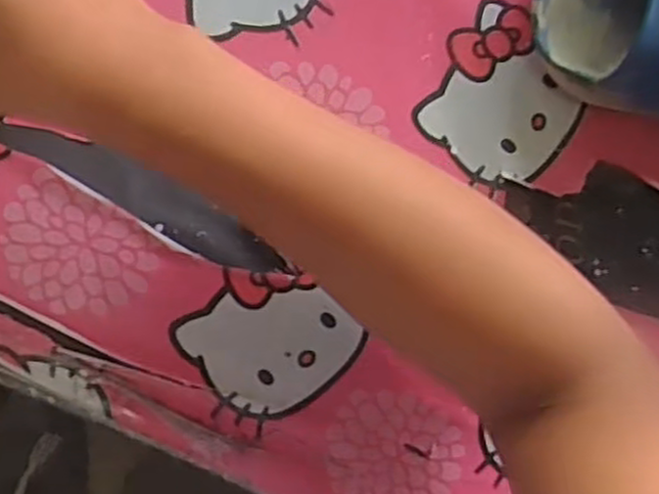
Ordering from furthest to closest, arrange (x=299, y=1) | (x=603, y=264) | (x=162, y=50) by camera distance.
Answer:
(x=603, y=264)
(x=299, y=1)
(x=162, y=50)

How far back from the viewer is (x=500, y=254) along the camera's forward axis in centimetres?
28.3

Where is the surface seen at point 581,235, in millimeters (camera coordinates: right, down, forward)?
(121, -6, 379)

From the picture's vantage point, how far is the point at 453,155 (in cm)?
36.5

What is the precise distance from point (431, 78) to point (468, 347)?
13.5cm

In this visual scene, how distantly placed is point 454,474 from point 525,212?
129 millimetres

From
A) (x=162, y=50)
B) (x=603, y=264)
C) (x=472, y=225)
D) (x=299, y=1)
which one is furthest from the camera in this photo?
(x=603, y=264)

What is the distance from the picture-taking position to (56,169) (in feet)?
1.058

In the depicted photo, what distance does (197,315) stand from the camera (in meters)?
0.341

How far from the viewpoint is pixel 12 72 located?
9.61 inches

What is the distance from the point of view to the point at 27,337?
1.063ft

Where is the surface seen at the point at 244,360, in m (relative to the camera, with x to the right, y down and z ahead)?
(-0.039, 0.051, 0.346)

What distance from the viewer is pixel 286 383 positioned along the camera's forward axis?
1.152 feet

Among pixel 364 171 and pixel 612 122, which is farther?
pixel 612 122

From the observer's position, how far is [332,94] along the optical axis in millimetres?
351

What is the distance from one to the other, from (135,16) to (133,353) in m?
0.151

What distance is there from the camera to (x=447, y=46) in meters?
0.360

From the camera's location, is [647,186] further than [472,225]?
Yes

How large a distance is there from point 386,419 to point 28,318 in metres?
0.168

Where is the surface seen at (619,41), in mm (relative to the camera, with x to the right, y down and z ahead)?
(133, -95, 360)

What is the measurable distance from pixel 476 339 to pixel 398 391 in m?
0.087

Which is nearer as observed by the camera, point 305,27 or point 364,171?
point 364,171

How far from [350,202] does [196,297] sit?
0.099 meters
